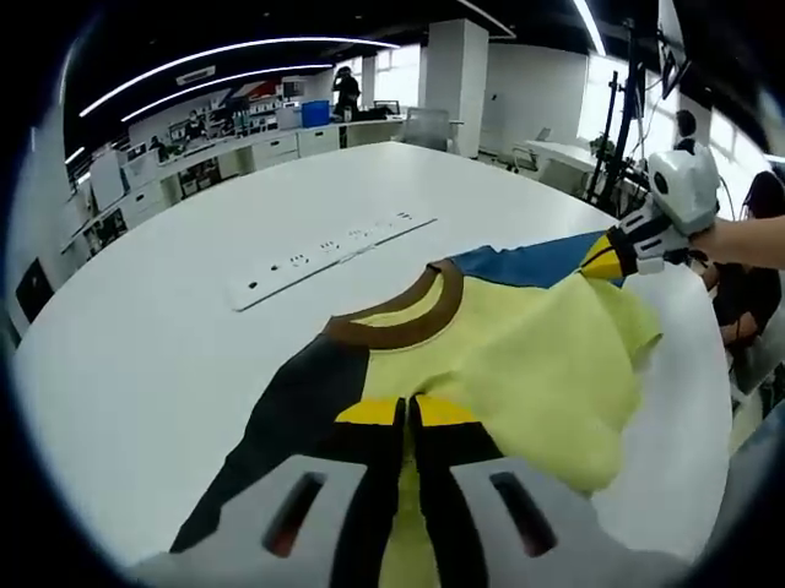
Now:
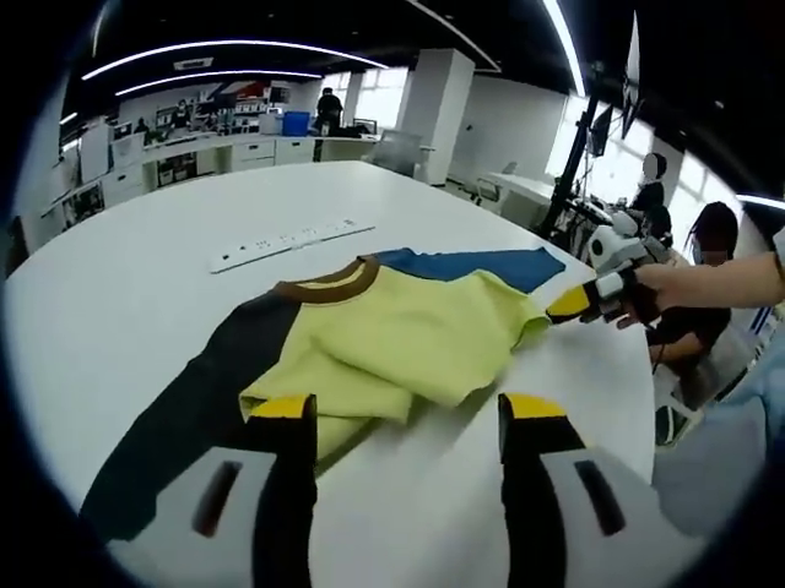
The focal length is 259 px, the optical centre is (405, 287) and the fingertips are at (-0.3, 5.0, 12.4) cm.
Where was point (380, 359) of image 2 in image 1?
[494, 424]
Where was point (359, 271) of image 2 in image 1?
[438, 287]
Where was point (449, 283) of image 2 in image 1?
[551, 290]
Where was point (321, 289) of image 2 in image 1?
[394, 326]
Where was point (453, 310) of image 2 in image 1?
[565, 332]
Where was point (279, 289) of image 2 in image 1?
[332, 331]
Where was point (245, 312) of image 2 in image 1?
[296, 376]
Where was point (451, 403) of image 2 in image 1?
[598, 487]
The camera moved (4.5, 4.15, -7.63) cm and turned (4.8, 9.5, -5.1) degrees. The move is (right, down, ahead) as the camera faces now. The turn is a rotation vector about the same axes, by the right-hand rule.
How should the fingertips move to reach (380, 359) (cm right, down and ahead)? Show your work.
In image 1: (494, 424)
Lens distortion: too large to triangulate
Estimated depth ≈ 21.2 cm
Right of the camera ≈ -2.0 cm
Down from the camera ≈ 6.1 cm
From the fingertips = (right, down, depth) - fingertips = (-2.0, 6.1, 21.2) - (-0.3, 5.0, 12.4) = (-1.7, 1.1, 8.8) cm
Would closing now pinch that exact spot? no
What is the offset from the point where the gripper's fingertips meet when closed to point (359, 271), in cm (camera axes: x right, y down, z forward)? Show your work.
In image 1: (438, 287)
Lens distortion: small
Without the rotation = (438, 287) rotated by (-4.8, -9.5, 5.1) degrees = (394, 310)
Disparity in y = 310 - 271 = 39 px
Pixels from centre = 310 - 287 = 23 px
Depth = (focal length × move down - pixels from centre × move ahead) / disparity = (259 × 4.15 - 23 × (-7.63)) / 39 = (1074.85 - (-175.49)) / 39 = 1250.34 / 39 = 32.1 cm
Right of the camera = (x - centre x) × depth / focal length = (359 - 405) × 32.1 / 259 = -5.7 cm
Down from the camera = (y - centre y) × depth / focal length = (271 - 287) × 32.1 / 259 = -2.0 cm
From the fingertips = (right, down, depth) - fingertips = (-5.7, -2.0, 32.1) - (-0.3, 5.0, 12.4) = (-5.4, -7.0, 19.7) cm
Would closing now pinch that exact spot? no
